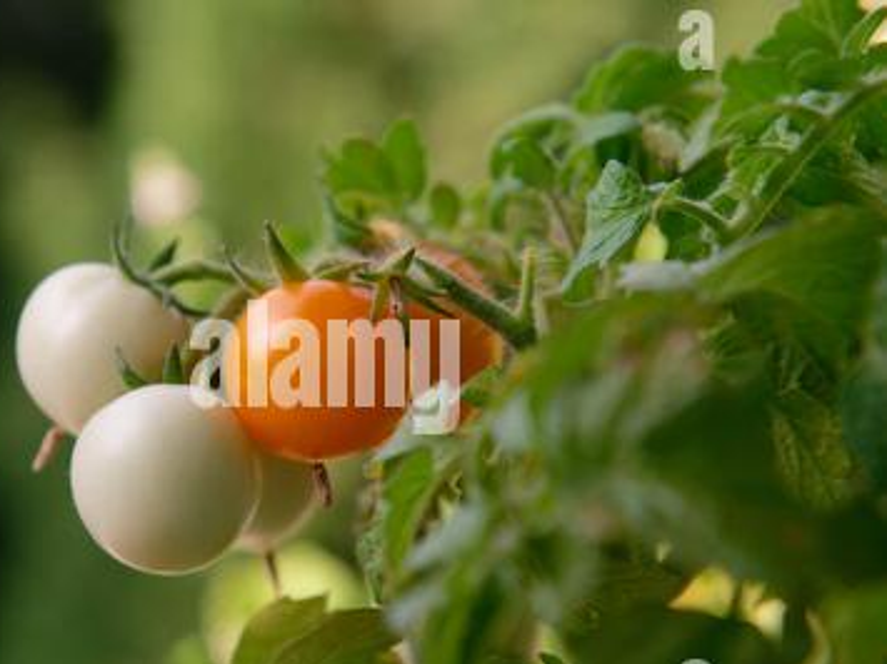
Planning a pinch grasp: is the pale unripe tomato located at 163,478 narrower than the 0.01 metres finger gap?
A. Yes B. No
B
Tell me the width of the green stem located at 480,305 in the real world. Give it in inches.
0.1 inches
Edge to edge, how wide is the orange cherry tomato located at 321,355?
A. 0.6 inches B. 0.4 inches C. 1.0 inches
C
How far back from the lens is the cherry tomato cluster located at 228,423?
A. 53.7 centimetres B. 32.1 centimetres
B
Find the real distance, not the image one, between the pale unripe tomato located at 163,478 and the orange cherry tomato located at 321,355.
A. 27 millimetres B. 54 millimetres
A
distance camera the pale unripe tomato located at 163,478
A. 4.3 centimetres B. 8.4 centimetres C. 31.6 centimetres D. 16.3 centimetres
C
